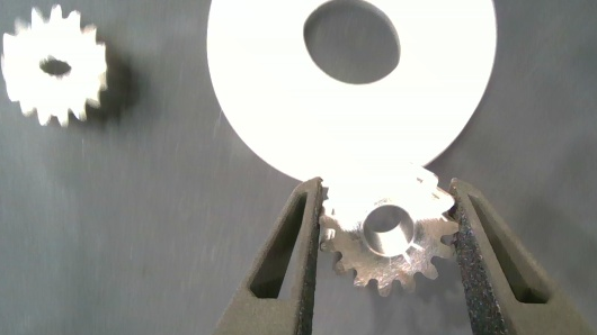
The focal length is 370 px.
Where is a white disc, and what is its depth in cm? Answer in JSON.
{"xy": [322, 125], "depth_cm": 18.0}
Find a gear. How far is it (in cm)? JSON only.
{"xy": [372, 234], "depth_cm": 11.5}
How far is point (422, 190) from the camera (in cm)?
10.8
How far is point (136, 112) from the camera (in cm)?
17.8
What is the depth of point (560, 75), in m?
0.193
